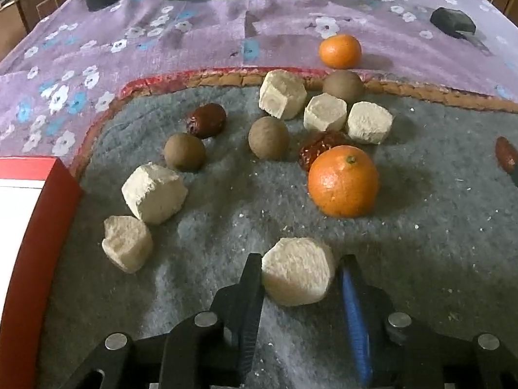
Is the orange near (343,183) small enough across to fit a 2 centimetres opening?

Nope.

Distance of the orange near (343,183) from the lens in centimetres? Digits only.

13.0

